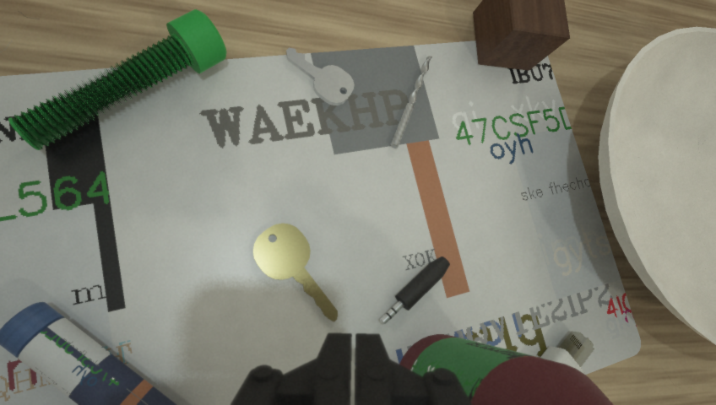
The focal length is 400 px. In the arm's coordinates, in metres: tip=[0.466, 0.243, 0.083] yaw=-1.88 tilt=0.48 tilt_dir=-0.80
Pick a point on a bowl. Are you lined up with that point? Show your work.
Bowl: pixel (667, 172)
Where the gripper would land: (314, 326)
Error right in the picture ≈ 0.226 m
Error up in the picture ≈ 0.096 m
Picture right, in the arm's axes = (cos(yaw), sin(yaw)) = (cos(-1.88), sin(-1.88)) = (-0.304, -0.953)
Picture up, in the arm's axes = (-sin(yaw), cos(yaw)) = (0.953, -0.304)
Move = error right × picture right + error up × picture up = 0.226 × (-0.304, -0.953) + 0.096 × (0.953, -0.304) = (0.023, -0.245) m
New position = tip + move = (0.466, 0.243) + (0.023, -0.245) = (0.489, -0.002) m
Distance to move = √(0.023² + (-0.245)²) = 0.246 m
Lined up (within 0.02 m)? 0.246 ≥ 0.02, so no
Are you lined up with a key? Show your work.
Key: pixel (290, 261)
Where the gripper would land: (314, 326)
Error right in the picture ≈ -0.013 m
Error up in the picture ≈ 0.031 m
Picture right, in the arm's axes = (cos(yaw), sin(yaw)) = (cos(-1.88), sin(-1.88)) = (-0.304, -0.953)
Picture up, in the arm's axes = (-sin(yaw), cos(yaw)) = (0.953, -0.304)
Move = error right × picture right + error up × picture up = -0.013 × (-0.304, -0.953) + 0.031 × (0.953, -0.304) = (0.033, 0.003) m
New position = tip + move = (0.466, 0.243) + (0.033, 0.003) = (0.499, 0.246) m
Distance to move = √(0.033² + 0.003²) = 0.033 m
Lined up (within 0.02 m)? 0.033 ≥ 0.02, so no
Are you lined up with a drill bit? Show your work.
Drill bit: pixel (409, 105)
Where the gripper would land: (314, 326)
Error right in the picture ≈ 0.047 m
Error up in the picture ≈ 0.118 m
Picture right, in the arm's axes = (cos(yaw), sin(yaw)) = (cos(-1.88), sin(-1.88)) = (-0.304, -0.953)
Picture up, in the arm's axes = (-sin(yaw), cos(yaw)) = (0.953, -0.304)
Move = error right × picture right + error up × picture up = 0.047 × (-0.304, -0.953) + 0.118 × (0.953, -0.304) = (0.098, -0.081) m
New position = tip + move = (0.466, 0.243) + (0.098, -0.081) = (0.564, 0.162) m
Distance to move = √(0.098² + (-0.081)²) = 0.127 m
Lined up (within 0.02 m)? 0.127 ≥ 0.02, so no
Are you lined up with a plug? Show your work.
Plug: pixel (418, 287)
Where the gripper would land: (314, 326)
Error right in the picture ≈ 0.049 m
Error up in the picture ≈ 0.020 m
Picture right, in the arm's axes = (cos(yaw), sin(yaw)) = (cos(-1.88), sin(-1.88)) = (-0.304, -0.953)
Picture up, in the arm's axes = (-sin(yaw), cos(yaw)) = (0.953, -0.304)
Move = error right × picture right + error up × picture up = 0.049 × (-0.304, -0.953) + 0.020 × (0.953, -0.304) = (0.004, -0.053) m
New position = tip + move = (0.466, 0.243) + (0.004, -0.053) = (0.470, 0.190) m
Distance to move = √(0.004² + (-0.053)²) = 0.053 m
Lined up (within 0.02 m)? 0.053 ≥ 0.02, so no
